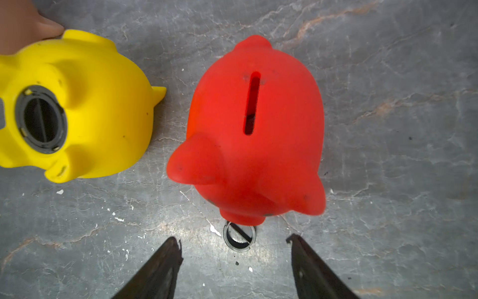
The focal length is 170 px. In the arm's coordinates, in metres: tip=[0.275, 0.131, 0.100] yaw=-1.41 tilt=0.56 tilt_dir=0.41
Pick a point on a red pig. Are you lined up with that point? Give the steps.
Red pig: at (256, 129)
Where the gripper would land: (247, 204)
Offset right in the image ~ 0.013 m
Offset up in the image ~ 0.059 m
Image right, in the arm's axes = (cos(yaw), sin(yaw)) = (cos(-1.41), sin(-1.41)) = (0.160, -0.987)
Image up, in the arm's axes = (-sin(yaw), cos(yaw)) = (0.987, 0.160)
Move = offset right * image right + offset up * image up = 0.013 * (0.160, -0.987) + 0.059 * (0.987, 0.160) = (0.060, -0.003) m
New position = tip + move = (0.275, 0.131) + (0.060, -0.003) = (0.335, 0.128) m
Distance to move = sqrt(0.060**2 + (-0.003)**2) = 0.060 m
Lined up (within 0.02 m)? 0.060 >= 0.02, so no
